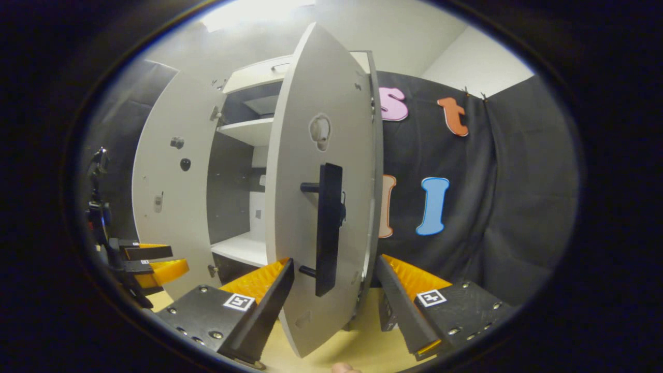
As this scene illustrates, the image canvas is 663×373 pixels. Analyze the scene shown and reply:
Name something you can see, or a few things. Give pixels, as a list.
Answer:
- dark box (386, 311)

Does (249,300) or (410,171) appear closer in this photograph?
(249,300)

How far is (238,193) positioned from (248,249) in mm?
256

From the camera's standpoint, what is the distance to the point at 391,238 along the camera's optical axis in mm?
678

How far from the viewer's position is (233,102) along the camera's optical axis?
44.5 cm

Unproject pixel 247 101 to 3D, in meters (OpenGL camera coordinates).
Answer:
(-0.324, 0.382, -0.483)

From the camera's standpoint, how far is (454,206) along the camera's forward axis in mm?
612

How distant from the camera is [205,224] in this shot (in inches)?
15.66

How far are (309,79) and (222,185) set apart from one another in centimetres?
49.8

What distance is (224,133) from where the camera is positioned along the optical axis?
45.0 centimetres

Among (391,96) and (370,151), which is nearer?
(370,151)

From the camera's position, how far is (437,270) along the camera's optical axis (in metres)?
0.631

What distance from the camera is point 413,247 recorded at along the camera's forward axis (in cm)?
65.9

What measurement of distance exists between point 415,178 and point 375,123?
16.79 inches

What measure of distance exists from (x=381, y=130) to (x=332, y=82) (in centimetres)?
16.4

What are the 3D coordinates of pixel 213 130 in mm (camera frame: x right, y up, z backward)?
(-379, 215, -392)

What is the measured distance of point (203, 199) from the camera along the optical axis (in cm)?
39.3

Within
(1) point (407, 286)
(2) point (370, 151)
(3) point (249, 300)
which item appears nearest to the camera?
(3) point (249, 300)
